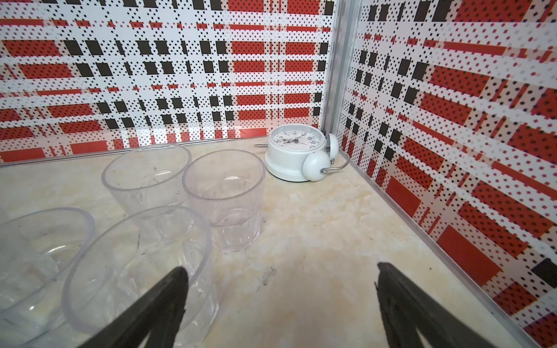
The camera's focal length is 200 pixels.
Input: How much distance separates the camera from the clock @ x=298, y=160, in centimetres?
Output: 31.7 centimetres.
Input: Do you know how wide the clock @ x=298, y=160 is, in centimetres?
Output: 11.0 centimetres.
